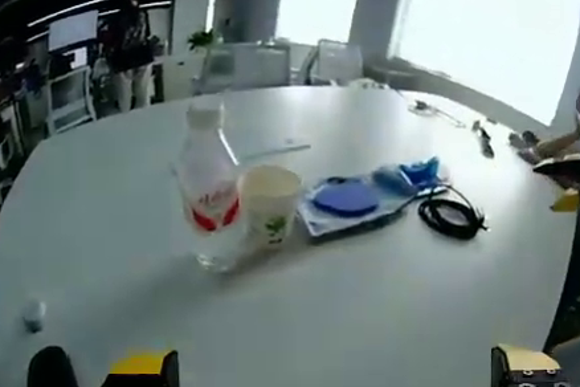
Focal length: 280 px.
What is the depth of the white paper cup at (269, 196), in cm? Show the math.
Actual size ≈ 9.7 cm
Edge pixels: (257, 245), (277, 166)
Apparent size = sqrt((277 - 257)^2 + (245 - 166)^2) = 81 px
Distance = focal length * actual size / apparent size = 280 * 9.7 / 81 = 33.5 cm
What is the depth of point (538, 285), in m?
0.349
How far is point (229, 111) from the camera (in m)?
0.729
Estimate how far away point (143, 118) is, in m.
0.659
